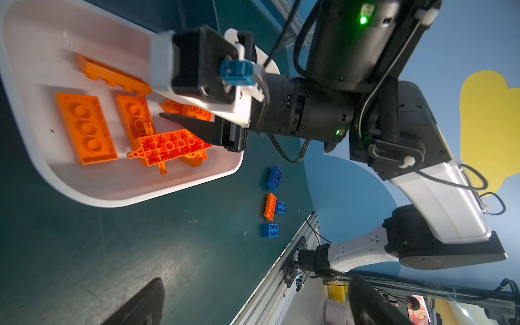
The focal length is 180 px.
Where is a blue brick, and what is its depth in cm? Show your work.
Location: (275, 176)
Opposite edges: (271, 190), (278, 166)
Span in the image = √((278 − 271)² + (190 − 166)²) = 25 px
Actual span ≈ 7.0 cm
Depth = focal length × actual span / span in the image = 180 × 7.0 / 25 = 50.4 cm
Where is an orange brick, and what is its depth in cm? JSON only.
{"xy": [80, 109], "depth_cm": 18.2}
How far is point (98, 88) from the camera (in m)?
0.205
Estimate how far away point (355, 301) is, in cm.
8.5
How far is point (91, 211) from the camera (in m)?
0.191
